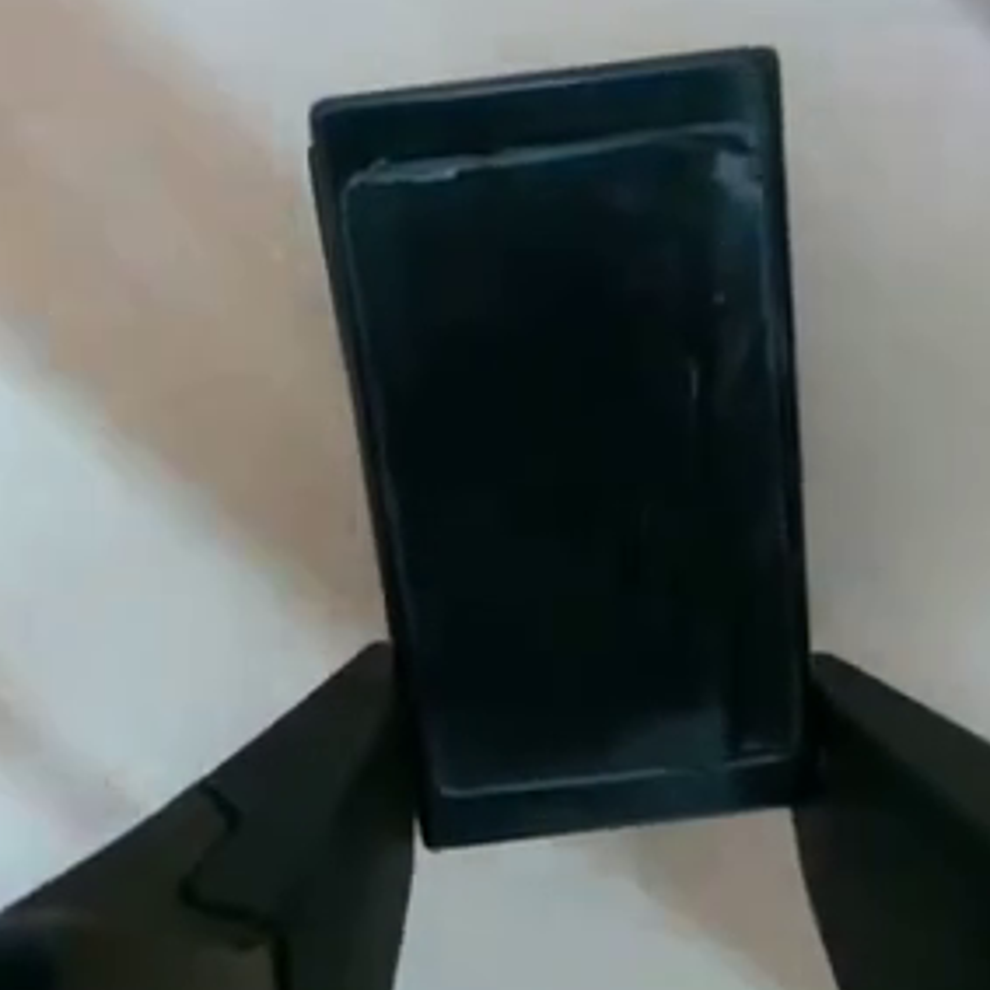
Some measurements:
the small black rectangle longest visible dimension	5.7 cm
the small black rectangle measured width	3.1 cm
